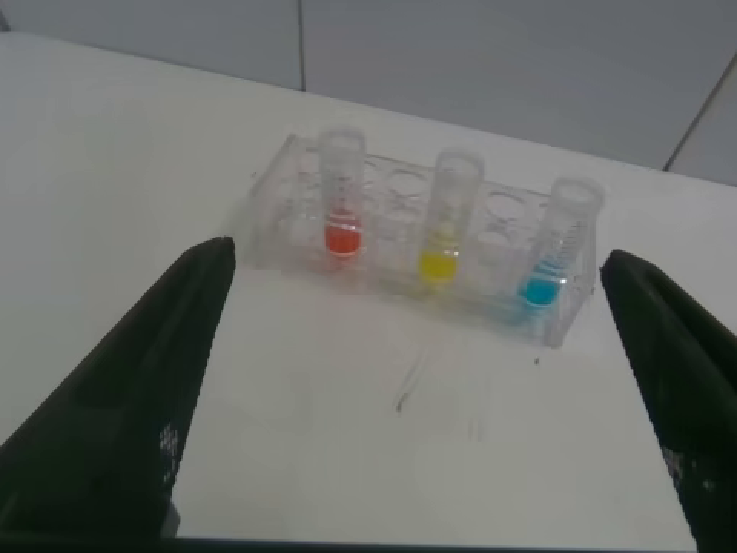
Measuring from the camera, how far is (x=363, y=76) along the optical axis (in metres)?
0.535

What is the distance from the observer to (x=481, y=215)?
0.366 metres

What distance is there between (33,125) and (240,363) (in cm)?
36.4

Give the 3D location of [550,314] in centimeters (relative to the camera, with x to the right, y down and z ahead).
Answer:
(14.0, 2.9, 37.9)

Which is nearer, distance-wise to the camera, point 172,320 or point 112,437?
point 112,437

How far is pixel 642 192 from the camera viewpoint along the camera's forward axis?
48.9 centimetres

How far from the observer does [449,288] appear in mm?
384

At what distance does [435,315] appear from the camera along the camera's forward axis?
0.378 meters

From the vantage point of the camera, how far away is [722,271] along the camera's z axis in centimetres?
42.6

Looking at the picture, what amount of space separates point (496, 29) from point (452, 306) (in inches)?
10.59

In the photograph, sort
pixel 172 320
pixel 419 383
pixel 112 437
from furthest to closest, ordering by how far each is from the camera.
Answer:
pixel 419 383
pixel 172 320
pixel 112 437

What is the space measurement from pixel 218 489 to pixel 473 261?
0.748ft

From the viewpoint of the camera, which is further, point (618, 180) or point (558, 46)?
point (618, 180)

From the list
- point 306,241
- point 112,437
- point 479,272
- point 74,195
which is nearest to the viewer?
point 112,437

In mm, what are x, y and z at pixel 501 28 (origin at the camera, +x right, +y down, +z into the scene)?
(123, -229, 459)

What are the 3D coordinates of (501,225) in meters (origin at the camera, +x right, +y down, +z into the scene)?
(0.096, -0.037, 0.357)

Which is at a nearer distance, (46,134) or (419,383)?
(419,383)

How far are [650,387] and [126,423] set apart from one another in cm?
9.5

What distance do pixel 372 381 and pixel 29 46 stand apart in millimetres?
595

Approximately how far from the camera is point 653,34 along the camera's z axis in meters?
0.426

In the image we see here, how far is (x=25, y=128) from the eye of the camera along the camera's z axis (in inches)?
19.62

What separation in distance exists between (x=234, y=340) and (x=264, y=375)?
3.7cm

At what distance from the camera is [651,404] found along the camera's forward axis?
97mm
